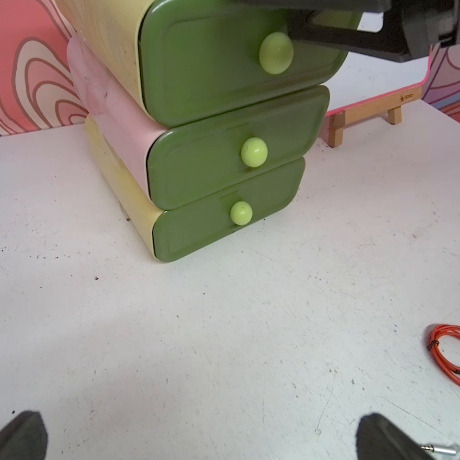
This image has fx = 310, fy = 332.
Operator: The top drawer @ <224, 52>, left of the hand or right of it? Reply in plain English.
Robot: Looks like right.
Operator: Is the top drawer @ <224, 52> still farther away than 0.08m along the line the tool tip is pointing? (Y/N)
Robot: Y.
Operator: To aim straight at the top drawer @ <224, 52>, how far up or down in the tool frame should the gripper travel? Reply in plain English.
Robot: Looks like 0.106m up.
